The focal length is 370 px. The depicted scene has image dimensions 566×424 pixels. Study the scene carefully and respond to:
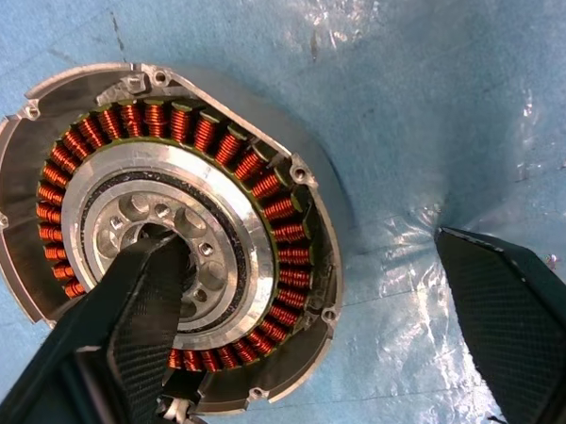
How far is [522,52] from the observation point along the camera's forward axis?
8.2cm

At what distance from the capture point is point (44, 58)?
0.117 metres

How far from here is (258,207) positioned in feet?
0.293

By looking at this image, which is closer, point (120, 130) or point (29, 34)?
point (120, 130)

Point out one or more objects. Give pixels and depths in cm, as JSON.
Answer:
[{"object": "housing", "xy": [161, 232], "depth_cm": 9.3}]

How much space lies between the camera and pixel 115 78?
0.086 meters

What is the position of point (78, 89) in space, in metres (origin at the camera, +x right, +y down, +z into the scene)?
(-0.049, -0.029, 0.088)

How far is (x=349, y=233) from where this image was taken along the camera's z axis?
11.0 centimetres

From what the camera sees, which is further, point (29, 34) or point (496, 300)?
point (29, 34)

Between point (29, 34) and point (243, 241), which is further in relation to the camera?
point (29, 34)

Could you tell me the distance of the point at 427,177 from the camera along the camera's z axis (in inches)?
3.84

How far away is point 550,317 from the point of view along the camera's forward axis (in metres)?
0.061

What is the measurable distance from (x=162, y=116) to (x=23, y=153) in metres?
0.042

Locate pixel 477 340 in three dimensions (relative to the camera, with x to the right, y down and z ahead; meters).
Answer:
(0.046, 0.030, 0.086)

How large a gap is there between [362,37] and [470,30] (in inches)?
0.94

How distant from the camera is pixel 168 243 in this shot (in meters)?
0.089

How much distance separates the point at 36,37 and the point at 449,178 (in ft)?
0.427

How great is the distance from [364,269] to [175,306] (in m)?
0.056
